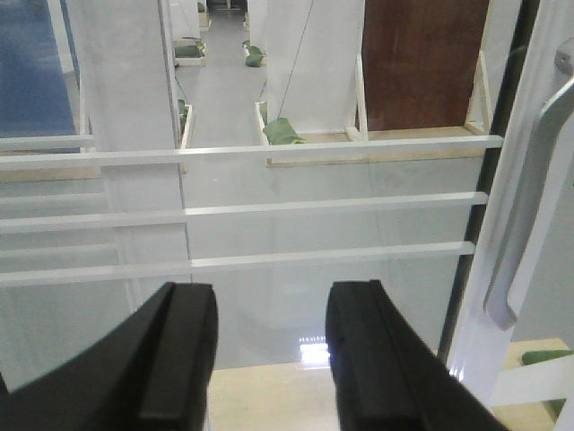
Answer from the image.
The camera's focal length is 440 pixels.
Find out if point (x=96, y=48) is farther than 70 cm from the camera
=> no
At what distance from the camera does point (x=273, y=152) appear? [centimetres] Tell me briefly.
=> That's 44.7 cm.
How far away does point (x=125, y=40) sit from the point where this was shot? [centimetres] Tell me briefly.
=> The camera is 41.6 cm from point (x=125, y=40).
Let me know the depth of point (x=499, y=32). [centimetres] Tell me briefly.
=> Somewhere near 44.5 cm.
What's the range from the camera to point (x=105, y=201)? [centimetres] Tell me briefly.
=> 49.4 cm from the camera.
Where along the depth axis is point (x=14, y=268), counting from the camera? [centimetres] Tell me briefly.
=> The depth is 48.5 cm.
Compute the depth of point (x=440, y=179) in camera coordinates. [centimetres] Tell me briefly.
=> Roughly 46.6 cm.
